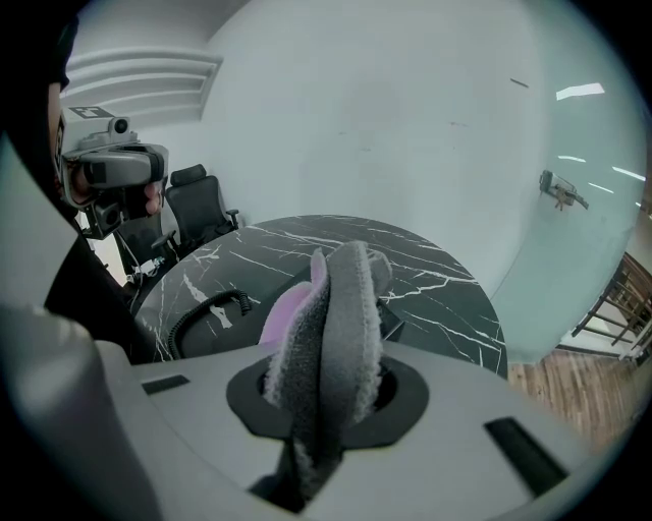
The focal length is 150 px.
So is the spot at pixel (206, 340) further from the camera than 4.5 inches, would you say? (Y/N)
Y
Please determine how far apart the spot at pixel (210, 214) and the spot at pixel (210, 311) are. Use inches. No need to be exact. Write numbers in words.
fifty-eight inches
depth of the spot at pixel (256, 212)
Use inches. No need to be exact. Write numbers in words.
forty-five inches
